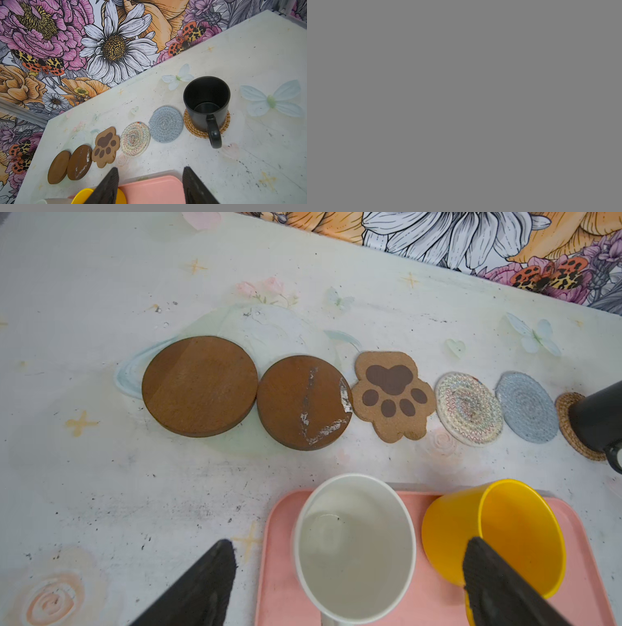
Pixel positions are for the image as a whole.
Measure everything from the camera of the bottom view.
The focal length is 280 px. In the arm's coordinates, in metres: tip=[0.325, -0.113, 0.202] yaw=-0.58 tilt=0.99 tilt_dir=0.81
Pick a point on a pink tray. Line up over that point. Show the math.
Pink tray: pixel (282, 608)
Spot straight below the gripper: (294, 562)
Gap right in the image: about -0.007 m
Gap up in the image: about -0.032 m
Image right, in the arm's axes = (cos(yaw), sin(yaw)) = (cos(-0.58), sin(-0.58)) = (0.836, -0.548)
Image up, in the arm's axes = (-sin(yaw), cos(yaw)) = (0.548, 0.836)
Move = gap right * image right + gap up * image up = -0.007 * (0.836, -0.548) + (-0.032) * (0.548, 0.836) = (-0.023, -0.023) m
Target = tip + move = (0.325, -0.113) + (-0.023, -0.023) = (0.302, -0.136) m
Distance to move = sqrt((-0.023)^2 + (-0.023)^2) = 0.033 m
Lined up to begin with (within 0.02 m)? 0.033 >= 0.02, so no
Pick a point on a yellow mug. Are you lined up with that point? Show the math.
Yellow mug: pixel (516, 523)
Spot straight below the gripper: (294, 562)
Gap right in the image: about 0.195 m
Gap up in the image: about 0.026 m
Image right, in the arm's axes = (cos(yaw), sin(yaw)) = (cos(-0.58), sin(-0.58)) = (0.836, -0.548)
Image up, in the arm's axes = (-sin(yaw), cos(yaw)) = (0.548, 0.836)
Move = gap right * image right + gap up * image up = 0.195 * (0.836, -0.548) + 0.026 * (0.548, 0.836) = (0.177, -0.085) m
Target = tip + move = (0.325, -0.113) + (0.177, -0.085) = (0.502, -0.198) m
Distance to move = sqrt(0.177^2 + (-0.085)^2) = 0.196 m
Lined up (within 0.02 m)? 0.196 >= 0.02, so no
